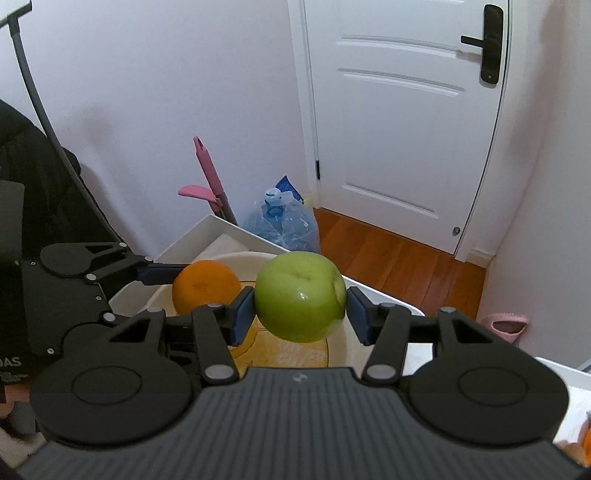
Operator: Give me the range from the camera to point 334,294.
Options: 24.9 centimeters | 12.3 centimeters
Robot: 12.3 centimeters
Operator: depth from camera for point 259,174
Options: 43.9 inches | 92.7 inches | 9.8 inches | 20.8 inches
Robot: 43.9 inches
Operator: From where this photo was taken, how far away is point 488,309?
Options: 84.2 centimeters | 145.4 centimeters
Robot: 84.2 centimeters
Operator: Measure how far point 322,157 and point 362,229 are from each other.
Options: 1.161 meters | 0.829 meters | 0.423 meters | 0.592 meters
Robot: 0.423 meters
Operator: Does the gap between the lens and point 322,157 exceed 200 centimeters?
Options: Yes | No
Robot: No
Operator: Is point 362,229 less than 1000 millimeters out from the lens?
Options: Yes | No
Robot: No
